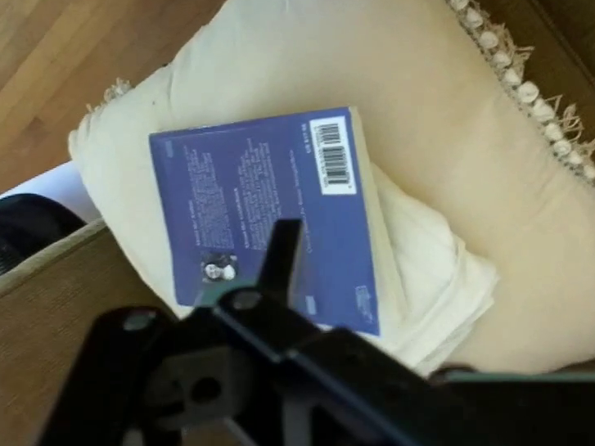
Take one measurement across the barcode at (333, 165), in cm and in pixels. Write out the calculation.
Actual size: about 5.2 cm
Opposite edges: (326, 117), (338, 194)
Apparent size = sqrt((338 - 326)^2 + (194 - 117)^2) = 78 px
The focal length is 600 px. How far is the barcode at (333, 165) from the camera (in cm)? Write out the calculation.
Depth = focal length * actual size / apparent size = 600 * 5.2 / 78 = 40.0 cm
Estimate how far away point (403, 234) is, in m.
0.399
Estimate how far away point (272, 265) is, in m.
0.132
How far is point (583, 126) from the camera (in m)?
0.503
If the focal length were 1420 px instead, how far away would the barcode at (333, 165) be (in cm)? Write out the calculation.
Depth = focal length * actual size / apparent size = 1420 * 5.2 / 78 = 94.7 cm
